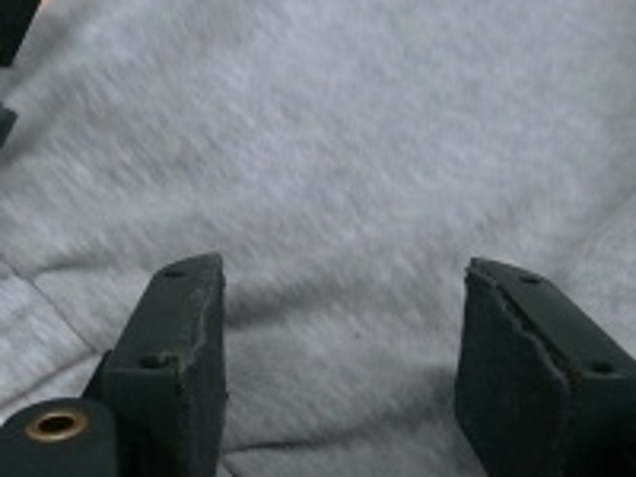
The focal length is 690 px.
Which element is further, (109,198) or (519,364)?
(109,198)

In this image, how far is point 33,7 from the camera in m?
0.146

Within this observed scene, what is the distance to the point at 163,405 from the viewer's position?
6.8cm

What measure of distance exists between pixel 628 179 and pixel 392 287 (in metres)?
0.063

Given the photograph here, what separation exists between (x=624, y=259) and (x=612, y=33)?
0.278 ft

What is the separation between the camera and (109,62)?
6.48 inches

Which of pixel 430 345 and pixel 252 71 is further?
pixel 252 71

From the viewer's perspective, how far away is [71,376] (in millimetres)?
112

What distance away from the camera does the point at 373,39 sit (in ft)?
0.608

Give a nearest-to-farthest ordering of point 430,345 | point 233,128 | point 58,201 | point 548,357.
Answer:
point 548,357
point 430,345
point 58,201
point 233,128

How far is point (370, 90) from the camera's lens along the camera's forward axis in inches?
6.90

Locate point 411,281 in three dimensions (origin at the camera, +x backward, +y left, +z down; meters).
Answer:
(-0.130, -0.017, 0.008)

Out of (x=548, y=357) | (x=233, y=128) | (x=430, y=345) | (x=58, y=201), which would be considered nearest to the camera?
(x=548, y=357)

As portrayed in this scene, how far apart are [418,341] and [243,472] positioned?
38 mm

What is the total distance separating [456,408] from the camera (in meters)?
0.099

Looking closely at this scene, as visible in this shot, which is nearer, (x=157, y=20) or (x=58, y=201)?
(x=58, y=201)

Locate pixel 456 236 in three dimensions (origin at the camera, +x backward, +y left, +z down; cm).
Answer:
(-13.9, -2.7, 0.0)

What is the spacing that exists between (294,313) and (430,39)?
0.094 meters

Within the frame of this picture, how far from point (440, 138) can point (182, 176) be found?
2.38 inches

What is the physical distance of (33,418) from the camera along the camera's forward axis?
6.7cm

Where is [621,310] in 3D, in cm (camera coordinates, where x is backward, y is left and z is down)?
(-11.9, -5.1, 1.2)

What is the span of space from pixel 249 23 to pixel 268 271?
0.262 feet

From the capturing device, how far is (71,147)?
151mm
